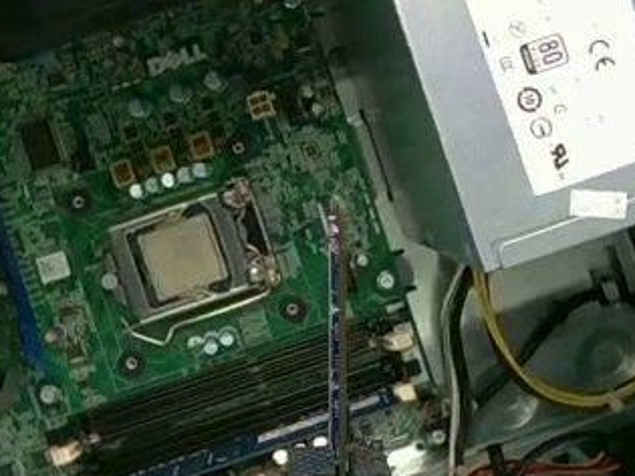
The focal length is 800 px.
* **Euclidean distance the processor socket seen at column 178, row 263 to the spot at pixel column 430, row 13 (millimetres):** 178
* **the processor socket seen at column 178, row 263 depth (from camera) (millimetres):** 348
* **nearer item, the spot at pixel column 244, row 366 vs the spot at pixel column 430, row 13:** spot at pixel column 430, row 13
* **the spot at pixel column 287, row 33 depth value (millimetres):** 350
